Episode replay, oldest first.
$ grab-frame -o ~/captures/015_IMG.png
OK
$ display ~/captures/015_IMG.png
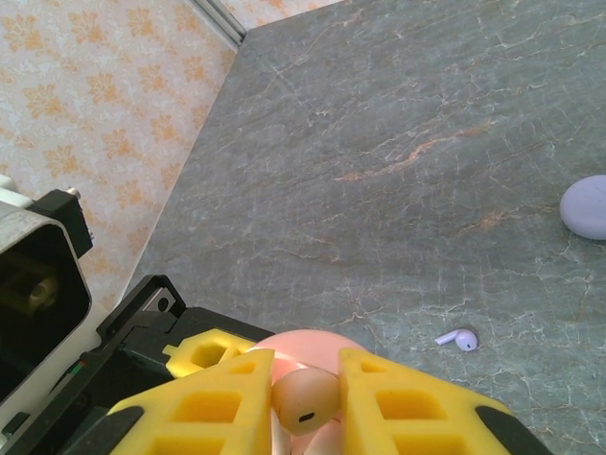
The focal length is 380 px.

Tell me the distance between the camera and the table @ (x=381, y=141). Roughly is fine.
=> Roughly 436 mm
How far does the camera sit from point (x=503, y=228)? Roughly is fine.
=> Roughly 318 mm
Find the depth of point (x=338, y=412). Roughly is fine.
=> Roughly 90 mm
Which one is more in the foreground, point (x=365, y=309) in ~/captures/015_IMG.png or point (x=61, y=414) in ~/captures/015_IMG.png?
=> Point (x=61, y=414) in ~/captures/015_IMG.png
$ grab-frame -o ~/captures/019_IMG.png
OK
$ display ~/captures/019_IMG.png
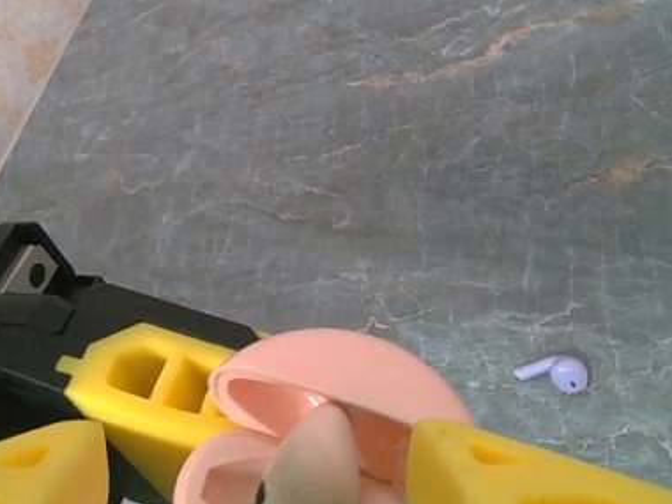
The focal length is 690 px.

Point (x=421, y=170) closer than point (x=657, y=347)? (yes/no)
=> No
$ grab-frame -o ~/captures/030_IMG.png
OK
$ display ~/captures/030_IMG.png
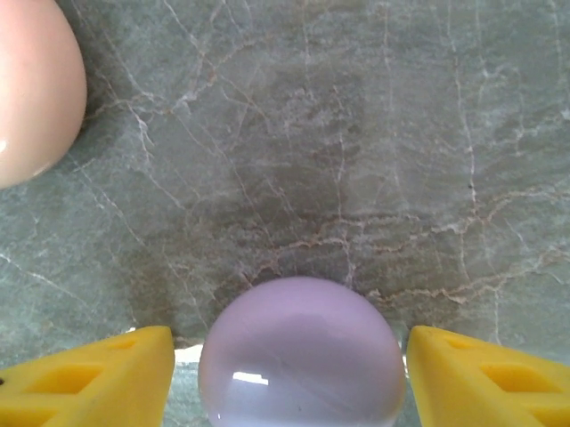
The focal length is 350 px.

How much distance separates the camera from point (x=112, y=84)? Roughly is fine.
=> Roughly 80 mm
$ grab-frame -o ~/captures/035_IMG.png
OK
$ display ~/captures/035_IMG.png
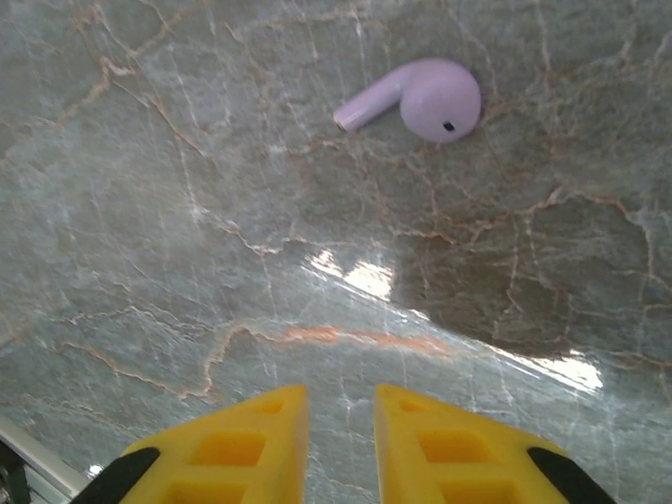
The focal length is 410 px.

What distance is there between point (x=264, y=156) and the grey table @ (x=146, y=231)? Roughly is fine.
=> Roughly 62 mm
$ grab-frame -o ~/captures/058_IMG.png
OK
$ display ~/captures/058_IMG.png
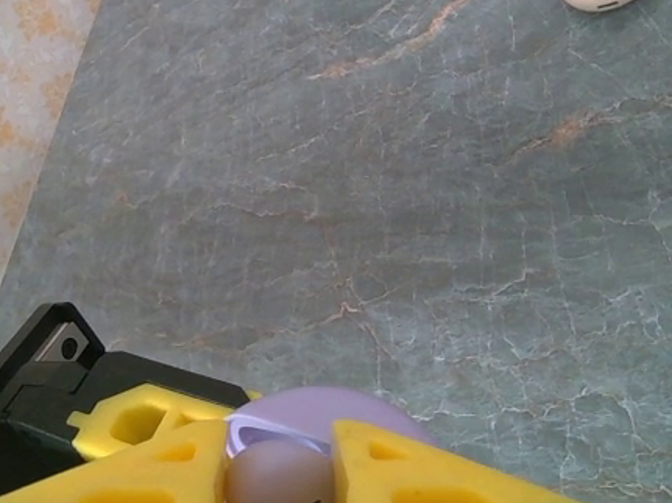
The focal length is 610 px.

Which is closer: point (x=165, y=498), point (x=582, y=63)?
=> Point (x=165, y=498)
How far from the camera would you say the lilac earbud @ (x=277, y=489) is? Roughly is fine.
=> Roughly 88 mm
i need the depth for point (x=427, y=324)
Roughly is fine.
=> Roughly 327 mm
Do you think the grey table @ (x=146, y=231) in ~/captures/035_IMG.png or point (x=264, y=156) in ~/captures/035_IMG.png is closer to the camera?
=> Point (x=264, y=156) in ~/captures/035_IMG.png
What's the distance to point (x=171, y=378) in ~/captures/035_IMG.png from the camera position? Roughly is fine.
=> Roughly 172 mm
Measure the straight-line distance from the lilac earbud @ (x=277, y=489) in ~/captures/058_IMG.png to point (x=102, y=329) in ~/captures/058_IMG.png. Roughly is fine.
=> Roughly 453 mm
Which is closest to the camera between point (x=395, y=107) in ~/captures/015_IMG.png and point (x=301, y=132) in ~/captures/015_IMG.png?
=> Point (x=395, y=107) in ~/captures/015_IMG.png
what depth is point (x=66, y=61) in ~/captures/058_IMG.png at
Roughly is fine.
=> Roughly 710 mm
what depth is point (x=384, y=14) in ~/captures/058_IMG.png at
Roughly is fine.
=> Roughly 395 mm
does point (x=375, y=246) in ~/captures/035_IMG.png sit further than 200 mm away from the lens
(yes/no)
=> No
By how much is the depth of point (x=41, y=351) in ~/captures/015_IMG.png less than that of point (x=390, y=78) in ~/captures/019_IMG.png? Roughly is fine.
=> 347 mm
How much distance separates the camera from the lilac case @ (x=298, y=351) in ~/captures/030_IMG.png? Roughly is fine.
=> Roughly 73 mm
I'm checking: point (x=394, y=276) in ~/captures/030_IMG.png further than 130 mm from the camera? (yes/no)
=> No
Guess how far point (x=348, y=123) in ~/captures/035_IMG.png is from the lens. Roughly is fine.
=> Roughly 97 mm
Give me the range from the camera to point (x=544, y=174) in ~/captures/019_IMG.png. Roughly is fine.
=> Roughly 382 mm
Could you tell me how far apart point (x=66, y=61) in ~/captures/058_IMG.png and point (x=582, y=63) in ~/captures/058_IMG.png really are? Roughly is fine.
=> Roughly 620 mm
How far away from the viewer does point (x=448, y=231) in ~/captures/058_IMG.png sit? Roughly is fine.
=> Roughly 333 mm
